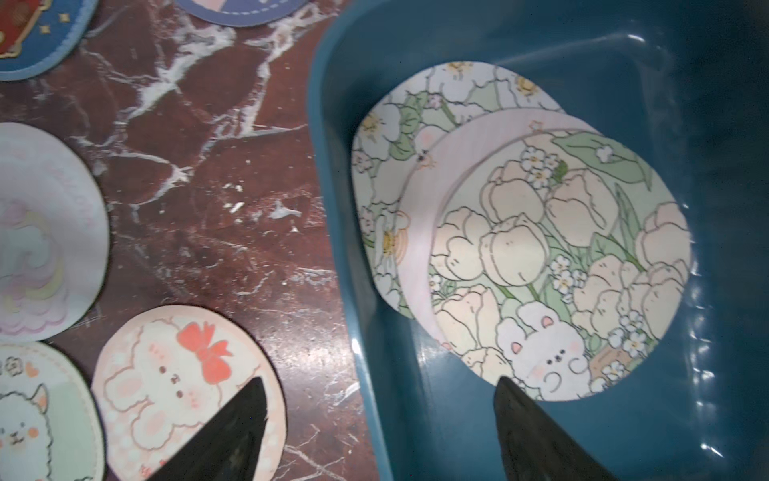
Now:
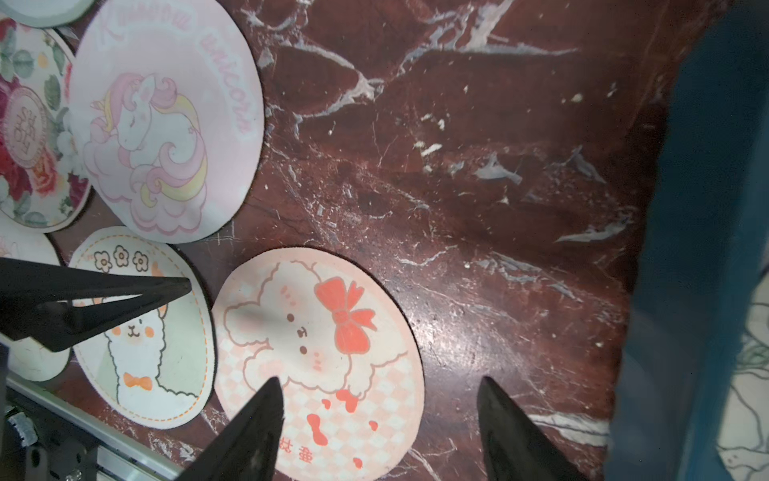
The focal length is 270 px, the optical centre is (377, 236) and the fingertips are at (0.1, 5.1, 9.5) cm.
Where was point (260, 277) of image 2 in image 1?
[129, 343]
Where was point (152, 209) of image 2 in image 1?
[18, 313]
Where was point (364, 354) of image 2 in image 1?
[228, 379]
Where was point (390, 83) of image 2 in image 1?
[196, 168]
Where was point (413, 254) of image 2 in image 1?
[245, 286]
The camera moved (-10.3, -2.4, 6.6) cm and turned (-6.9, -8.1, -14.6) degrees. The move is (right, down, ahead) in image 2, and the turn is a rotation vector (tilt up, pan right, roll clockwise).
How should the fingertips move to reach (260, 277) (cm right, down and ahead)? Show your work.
In image 1: (129, 343)
Lens distortion: small
With the camera's turn undone = (129, 343) rotated by (6.9, 8.1, 14.6) degrees = (184, 246)
Parallax in x = 184 - 260 = -76 px
Pixels from centre = 184 - 377 = -193 px
Depth = (focal length × move right - pixels from centre × move ahead) / parallax = (270 × (-10.3) - (-193) × 6.6) / (-76) = (-2781 - (-1273.8)) / (-76) = -1507.2 / (-76) = 19.8 cm
Right of the camera ≈ -8.6 cm
Down from the camera ≈ 2.8 cm
Offset = (right, down, depth) - fingertips = (-8.6, 2.8, 19.8) - (0.1, 5.1, 9.5) = (-8.7, -2.3, 10.3) cm
Would closing now pinch that exact spot? no
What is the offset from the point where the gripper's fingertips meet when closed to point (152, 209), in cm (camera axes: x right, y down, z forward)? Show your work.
In image 1: (18, 313)
Lens distortion: small
With the camera's turn undone = (18, 313) rotated by (6.9, 8.1, 14.6) degrees = (107, 197)
Parallax in x = 107 - 152 = -45 px
Pixels from centre = 107 - 377 = -270 px
Depth = (focal length × move right - pixels from centre × move ahead) / parallax = (270 × (-10.3) - (-270) × 6.6) / (-45) = (-2781 - (-1782)) / (-45) = -999 / (-45) = 22.2 cm
Right of the camera = (x - centre x) × depth / focal length = (152 - 377) × 22.2 / 270 = -18.5 cm
Down from the camera = (y - centre y) × depth / focal length = (209 - 236) × 22.2 / 270 = -2.2 cm
Offset = (right, down, depth) - fingertips = (-18.5, -2.2, 22.2) - (0.1, 5.1, 9.5) = (-18.6, -7.3, 12.7) cm
Would closing now pinch that exact spot? no
